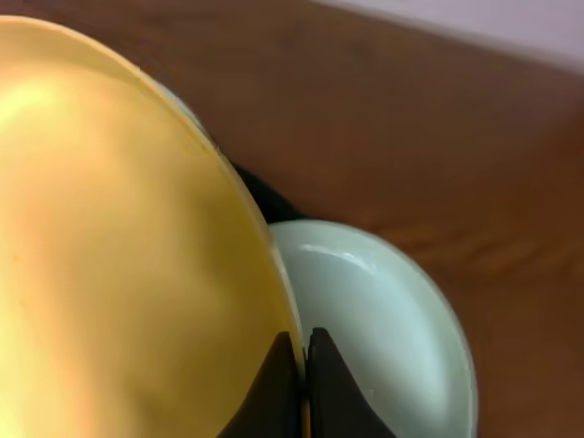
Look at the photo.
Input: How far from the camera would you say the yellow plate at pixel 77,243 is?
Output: 136 millimeters
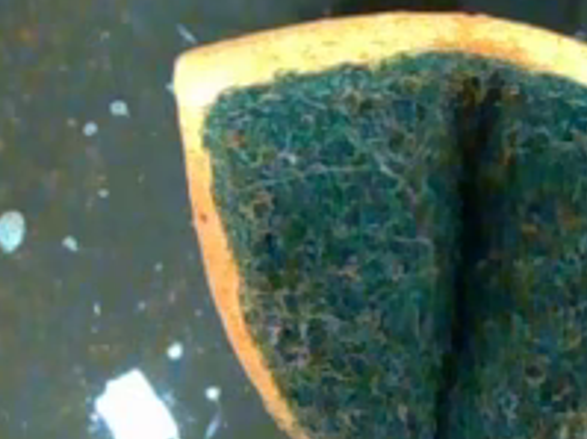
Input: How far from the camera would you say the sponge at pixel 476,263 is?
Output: 82 millimeters
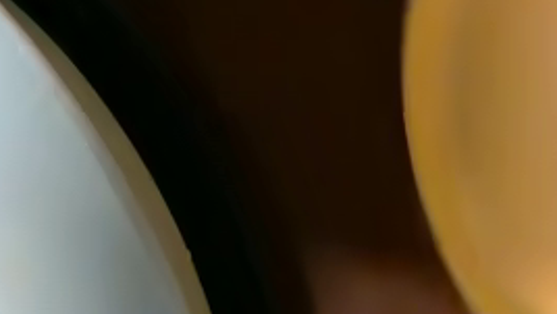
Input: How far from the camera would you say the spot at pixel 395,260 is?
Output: 167 millimeters
